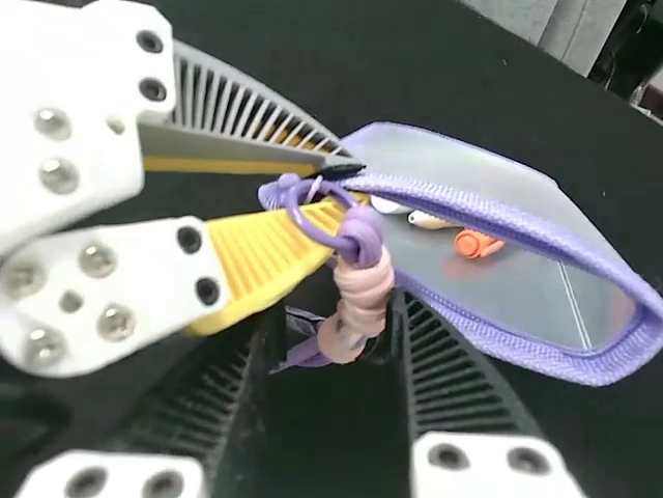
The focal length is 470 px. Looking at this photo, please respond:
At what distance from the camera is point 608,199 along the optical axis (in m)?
0.312

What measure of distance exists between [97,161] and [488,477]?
0.076 meters

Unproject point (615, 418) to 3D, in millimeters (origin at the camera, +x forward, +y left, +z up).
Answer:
(243, -149, -92)

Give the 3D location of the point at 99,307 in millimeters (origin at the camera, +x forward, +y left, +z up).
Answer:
(67, 32, -9)

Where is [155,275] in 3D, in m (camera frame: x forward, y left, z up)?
(0.075, 0.027, -0.005)

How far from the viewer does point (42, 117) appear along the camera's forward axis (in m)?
0.068

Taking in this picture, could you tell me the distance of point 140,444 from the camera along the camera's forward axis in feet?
0.255

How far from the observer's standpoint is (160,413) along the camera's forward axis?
0.084 metres

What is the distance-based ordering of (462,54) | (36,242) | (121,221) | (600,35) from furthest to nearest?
1. (600,35)
2. (462,54)
3. (121,221)
4. (36,242)

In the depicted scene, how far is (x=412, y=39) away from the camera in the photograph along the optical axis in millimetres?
366

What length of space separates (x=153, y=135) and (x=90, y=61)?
1.9cm

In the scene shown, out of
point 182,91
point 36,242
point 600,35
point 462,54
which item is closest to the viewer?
point 36,242

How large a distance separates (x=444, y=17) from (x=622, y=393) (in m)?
0.300

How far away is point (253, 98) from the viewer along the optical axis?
0.363 ft

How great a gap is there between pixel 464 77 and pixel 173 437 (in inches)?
13.35

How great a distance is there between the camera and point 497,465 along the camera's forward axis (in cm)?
7.3

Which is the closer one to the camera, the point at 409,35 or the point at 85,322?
the point at 85,322

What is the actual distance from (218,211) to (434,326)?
188 millimetres

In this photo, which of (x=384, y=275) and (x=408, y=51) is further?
(x=408, y=51)

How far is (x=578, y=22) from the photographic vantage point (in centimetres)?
52.6

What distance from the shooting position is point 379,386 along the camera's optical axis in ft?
0.772

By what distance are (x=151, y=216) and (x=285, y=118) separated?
17.0cm
